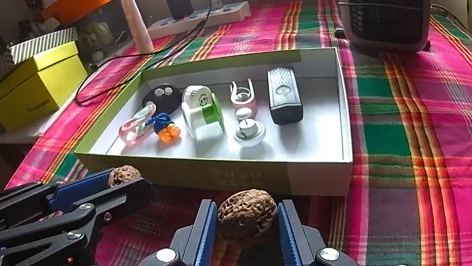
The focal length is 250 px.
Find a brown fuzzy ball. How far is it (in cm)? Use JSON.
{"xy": [246, 215], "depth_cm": 11.1}
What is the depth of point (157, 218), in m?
0.18
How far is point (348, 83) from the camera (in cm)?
23.7
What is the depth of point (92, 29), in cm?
52.2
